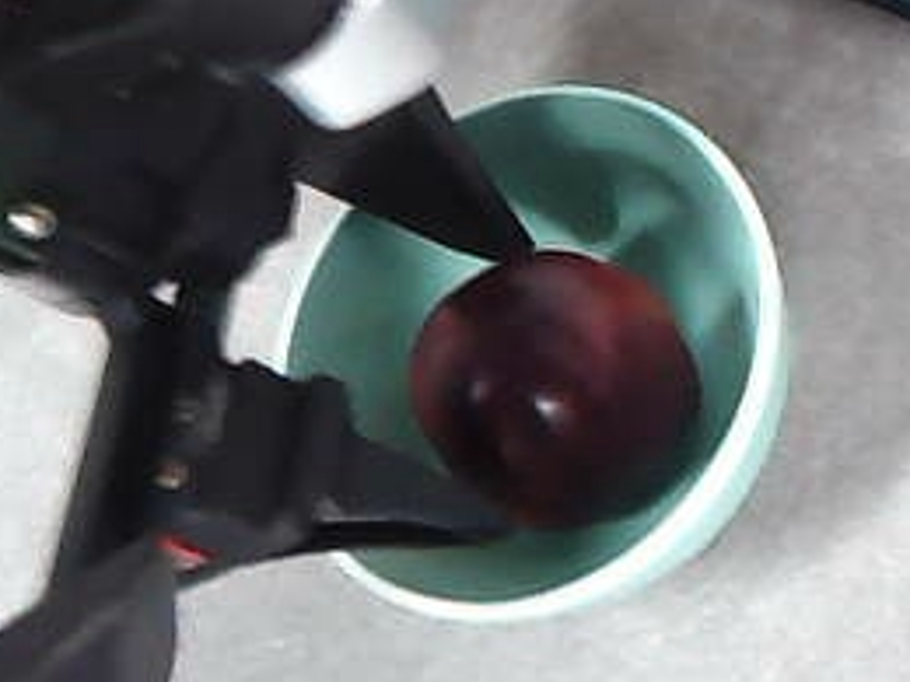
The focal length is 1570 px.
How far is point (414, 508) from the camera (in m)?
0.305
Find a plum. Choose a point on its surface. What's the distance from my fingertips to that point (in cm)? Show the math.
Where the fingertips would meet: pixel (632, 587), depth ≈ 12.3 cm
Plum: pixel (554, 382), depth ≈ 32.6 cm
Ahead = object depth − fingertip depth = 32.6 − 12.3 = 20.3 cm
Right of the fingertips ≈ -1.4 cm
Down from the fingertips ≈ 0.6 cm
Total distance = √(ahead² + right² + down²) = √(20.3² + (-1.4)² + 0.6²) = 20.4 cm
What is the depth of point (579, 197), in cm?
38.2
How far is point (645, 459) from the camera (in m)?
0.337
